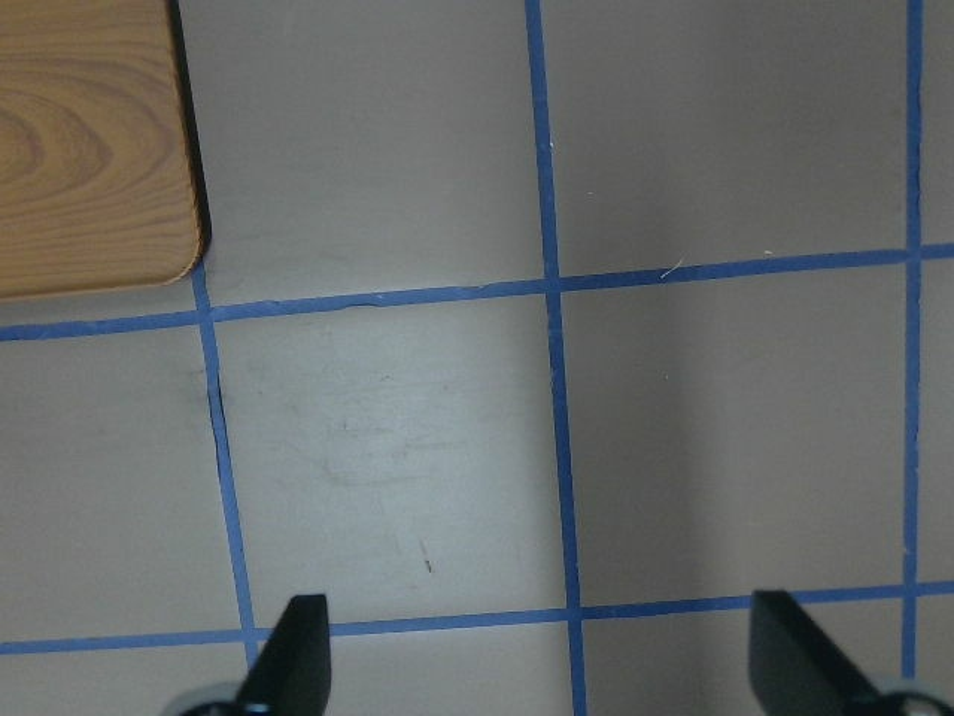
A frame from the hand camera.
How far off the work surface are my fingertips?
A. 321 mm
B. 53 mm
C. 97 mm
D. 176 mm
A. 321 mm
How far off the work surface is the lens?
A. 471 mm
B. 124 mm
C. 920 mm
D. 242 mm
A. 471 mm
